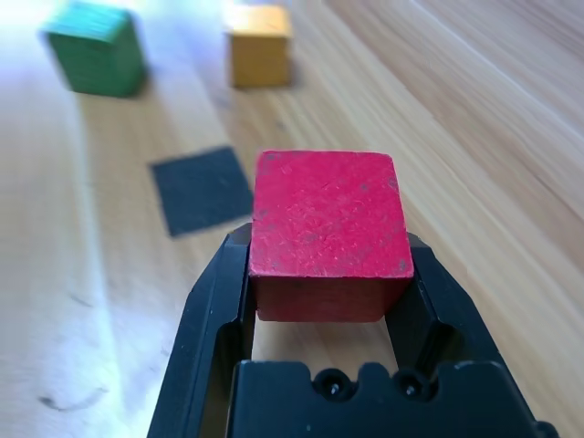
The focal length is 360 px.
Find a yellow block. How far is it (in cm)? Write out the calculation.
Position in the image: (258, 29)
Edges: (230, 46), (287, 46)
Apparent size = 287 - 230 = 57 px
Actual size: about 3.7 cm
Distance = focal length * actual size / apparent size = 360 * 3.7 / 57 = 23.4 cm
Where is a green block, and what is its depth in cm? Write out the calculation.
Position in the image: (92, 36)
Edges: (58, 61), (137, 39)
Apparent size = sqrt((137 - 58)^2 + (61 - 39)^2) = 82 px
Actual size: about 4.9 cm
Distance = focal length * actual size / apparent size = 360 * 4.9 / 82 = 21.5 cm
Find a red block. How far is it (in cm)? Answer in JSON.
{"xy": [331, 255], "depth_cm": 9.3}
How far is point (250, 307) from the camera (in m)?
0.095
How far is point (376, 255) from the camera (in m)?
0.095
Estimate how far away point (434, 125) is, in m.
0.242
